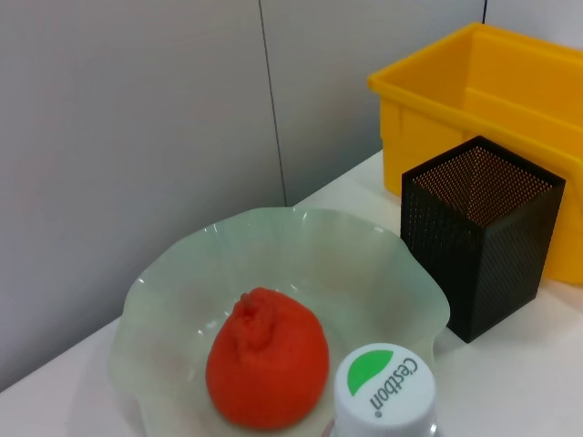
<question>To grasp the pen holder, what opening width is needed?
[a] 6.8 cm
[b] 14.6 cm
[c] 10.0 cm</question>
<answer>c</answer>
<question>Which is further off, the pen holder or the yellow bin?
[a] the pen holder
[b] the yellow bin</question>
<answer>b</answer>
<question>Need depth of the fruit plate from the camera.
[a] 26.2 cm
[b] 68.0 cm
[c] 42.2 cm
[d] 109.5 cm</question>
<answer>c</answer>
